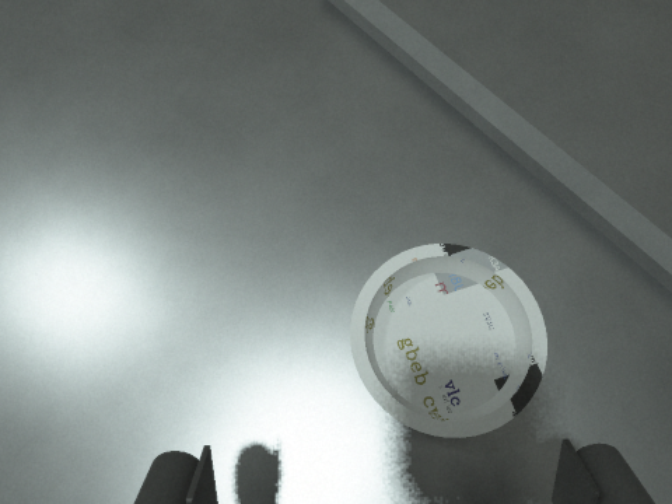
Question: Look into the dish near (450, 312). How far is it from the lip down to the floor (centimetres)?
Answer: 0.9cm

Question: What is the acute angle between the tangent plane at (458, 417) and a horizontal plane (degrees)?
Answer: 65°

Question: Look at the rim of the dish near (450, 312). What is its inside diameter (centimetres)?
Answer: 5.7cm

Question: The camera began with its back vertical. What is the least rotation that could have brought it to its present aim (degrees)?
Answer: 69°

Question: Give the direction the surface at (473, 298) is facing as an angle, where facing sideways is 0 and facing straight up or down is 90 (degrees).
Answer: 90°

